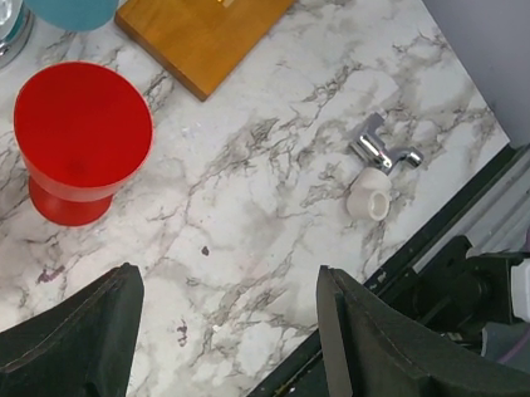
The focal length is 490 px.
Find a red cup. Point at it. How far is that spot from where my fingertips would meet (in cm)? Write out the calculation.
Where the fingertips would meet: pixel (228, 279), depth ≈ 14.9 cm
Red cup: pixel (83, 119), depth ≈ 31.9 cm
Ahead = object depth - fingertip depth = 31.9 - 14.9 = 17.0 cm
Right of the fingertips ≈ -10.2 cm
Down from the fingertips ≈ -8.2 cm
Total distance = √(ahead² + right² + down²) = √(17.0² + (-10.2)² + (-8.2)²) = 21.5 cm
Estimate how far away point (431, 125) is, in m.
0.636
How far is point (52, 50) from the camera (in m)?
0.468
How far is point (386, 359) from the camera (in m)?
0.081
